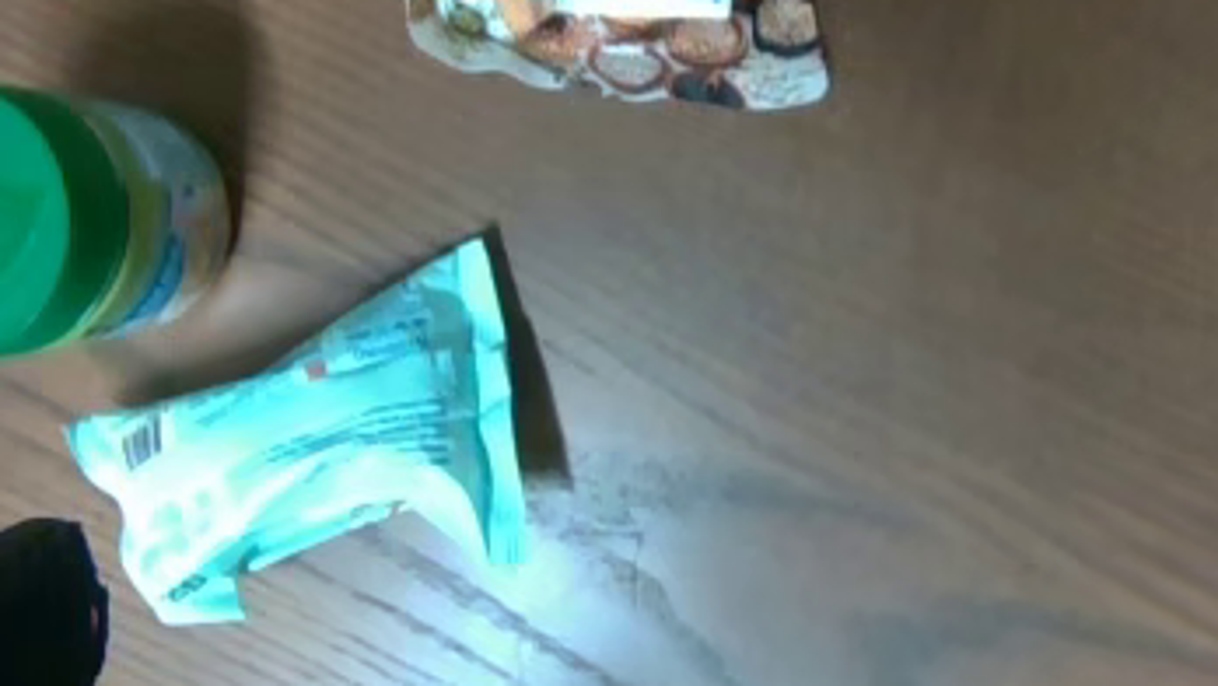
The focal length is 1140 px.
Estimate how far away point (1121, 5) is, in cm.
31.2
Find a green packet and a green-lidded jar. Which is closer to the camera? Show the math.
Green packet: pixel (362, 432), depth ~ 28.6 cm
Green-lidded jar: pixel (19, 225), depth ~ 25.5 cm
Comparison: 25.5 < 28.6
Closer: green-lidded jar
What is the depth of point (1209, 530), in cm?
30.6
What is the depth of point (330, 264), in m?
0.333
